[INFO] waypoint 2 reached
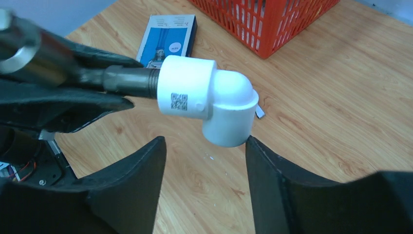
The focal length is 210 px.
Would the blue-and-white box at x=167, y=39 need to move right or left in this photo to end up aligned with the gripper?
right

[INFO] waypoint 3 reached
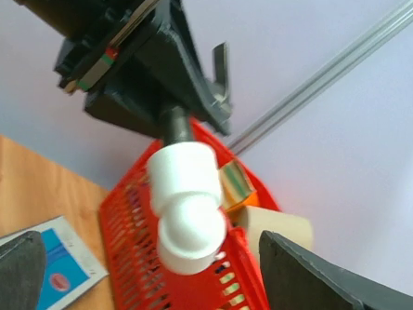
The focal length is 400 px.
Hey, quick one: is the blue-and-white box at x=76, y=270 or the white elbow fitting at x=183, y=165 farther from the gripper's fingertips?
the blue-and-white box

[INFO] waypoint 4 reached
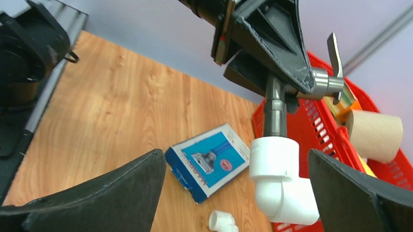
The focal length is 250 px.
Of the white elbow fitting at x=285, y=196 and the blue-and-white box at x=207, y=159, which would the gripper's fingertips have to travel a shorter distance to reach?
the white elbow fitting

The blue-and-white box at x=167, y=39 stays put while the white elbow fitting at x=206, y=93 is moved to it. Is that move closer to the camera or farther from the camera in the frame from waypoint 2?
farther

